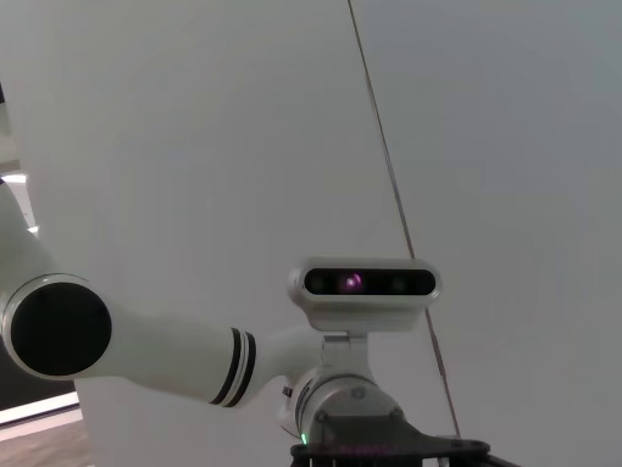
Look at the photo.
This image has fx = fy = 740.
- What's the z-distance of point 200,446 from the camera?
- Depth: 73.3 centimetres.
- Let me know whether point 581,449 is farther from the camera than 200 centimetres.
- No.
- What depth does the camera see point 7,6 at?
- Close to 77.3 centimetres.
